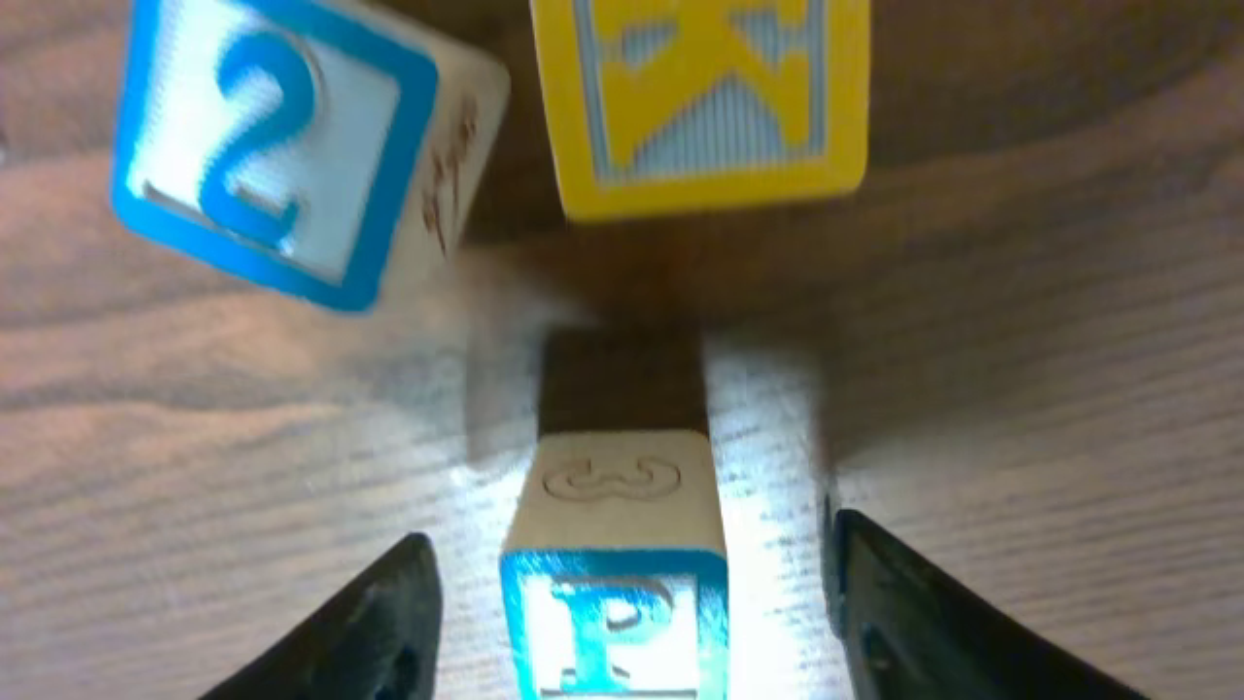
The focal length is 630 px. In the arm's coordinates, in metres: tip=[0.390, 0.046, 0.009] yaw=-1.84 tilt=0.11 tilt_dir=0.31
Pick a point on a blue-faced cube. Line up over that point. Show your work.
Blue-faced cube: at (615, 543)
Where the gripper would land: (614, 578)
Error right in the image ≈ 0.001 m
Error up in the image ≈ 0.015 m
Image right, in the arm's axes = (cos(yaw), sin(yaw)) = (cos(-1.84), sin(-1.84)) = (-0.266, -0.964)
Image up, in the arm's axes = (-sin(yaw), cos(yaw)) = (0.964, -0.266)
Move = error right × image right + error up × image up = 0.001 × (-0.266, -0.964) + 0.015 × (0.964, -0.266) = (0.014, -0.005) m
New position = tip + move = (0.390, 0.046) + (0.014, -0.005) = (0.404, 0.041) m
Length of the move = √(0.014² + (-0.005)²) = 0.015 m
Lined up already (within 0.02 m)? 0.015 < 0.02, so yes
